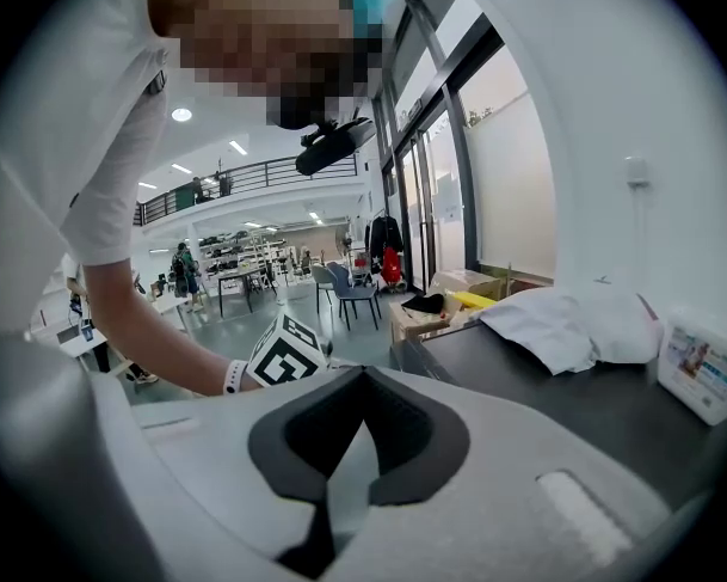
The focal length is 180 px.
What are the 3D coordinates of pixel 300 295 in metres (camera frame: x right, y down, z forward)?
(-1.351, 0.108, 3.744)

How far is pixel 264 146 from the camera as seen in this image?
12.506 feet

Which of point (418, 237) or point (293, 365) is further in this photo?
point (418, 237)

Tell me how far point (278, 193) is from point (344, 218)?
196.3cm

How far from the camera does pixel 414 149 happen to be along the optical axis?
2036 mm

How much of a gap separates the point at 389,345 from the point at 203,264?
5.364 m

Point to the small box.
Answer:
(706, 373)

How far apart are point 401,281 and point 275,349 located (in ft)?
9.977

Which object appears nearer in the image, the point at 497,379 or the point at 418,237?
the point at 497,379

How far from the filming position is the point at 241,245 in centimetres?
445.7

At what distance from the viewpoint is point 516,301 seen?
0.246 meters

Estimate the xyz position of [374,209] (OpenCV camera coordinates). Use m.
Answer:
(0.235, -1.775, 3.718)

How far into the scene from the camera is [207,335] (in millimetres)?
2291

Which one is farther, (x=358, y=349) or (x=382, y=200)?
(x=382, y=200)

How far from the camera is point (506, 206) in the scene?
1046 mm

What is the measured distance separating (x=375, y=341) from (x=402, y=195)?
2359 mm

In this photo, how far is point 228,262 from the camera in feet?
13.816

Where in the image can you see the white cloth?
[567,320]

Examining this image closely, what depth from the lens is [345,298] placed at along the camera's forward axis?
1961 mm
